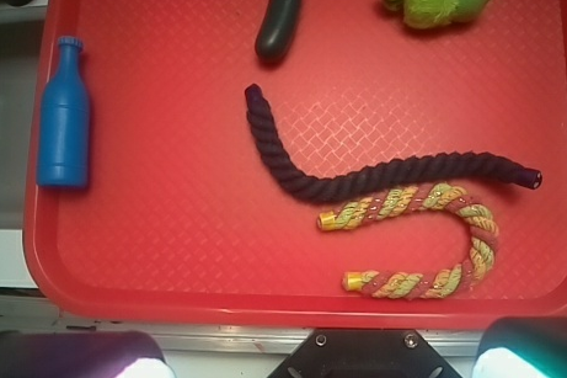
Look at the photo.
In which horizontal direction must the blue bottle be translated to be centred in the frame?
right
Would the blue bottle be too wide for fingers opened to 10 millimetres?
yep
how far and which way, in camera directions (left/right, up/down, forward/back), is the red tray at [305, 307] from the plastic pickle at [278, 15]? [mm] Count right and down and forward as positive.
(20, 204, -12)
